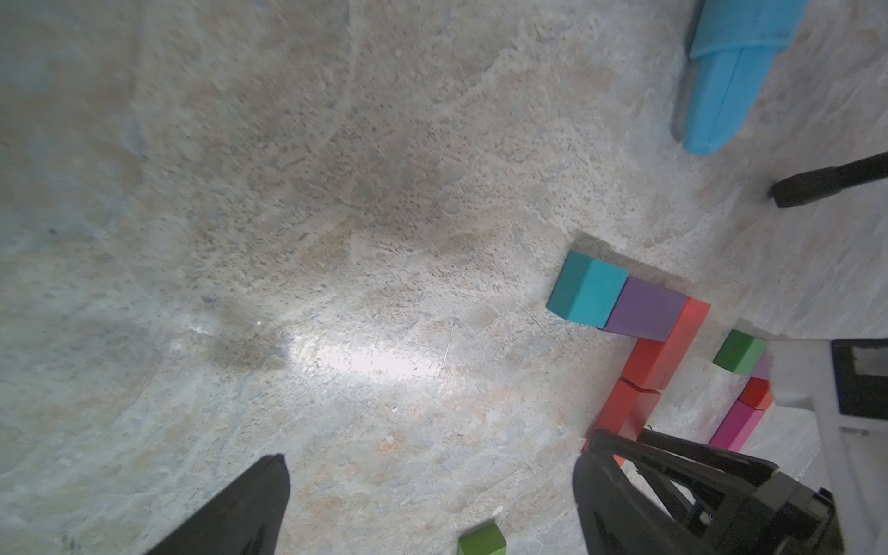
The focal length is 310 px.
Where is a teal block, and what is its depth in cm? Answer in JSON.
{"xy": [588, 288], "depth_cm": 14.5}
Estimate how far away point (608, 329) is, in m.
0.16
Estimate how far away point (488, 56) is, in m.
0.11
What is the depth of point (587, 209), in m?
0.15
